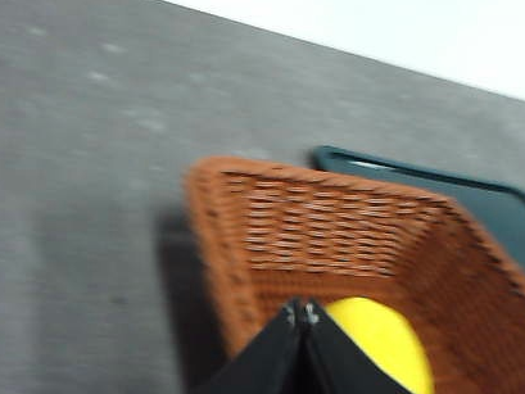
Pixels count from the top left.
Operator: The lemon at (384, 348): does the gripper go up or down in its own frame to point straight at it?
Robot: Down
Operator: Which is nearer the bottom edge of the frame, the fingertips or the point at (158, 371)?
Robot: The point at (158, 371)
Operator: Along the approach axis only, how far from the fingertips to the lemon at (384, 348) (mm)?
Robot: 85 mm
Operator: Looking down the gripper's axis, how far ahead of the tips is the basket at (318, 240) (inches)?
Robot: 8.2 in
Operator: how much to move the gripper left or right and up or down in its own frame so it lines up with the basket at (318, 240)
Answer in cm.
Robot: Right by 1.0 cm / down by 7.5 cm
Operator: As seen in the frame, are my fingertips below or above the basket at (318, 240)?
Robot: Below
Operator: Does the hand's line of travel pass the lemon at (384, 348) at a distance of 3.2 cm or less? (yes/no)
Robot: No
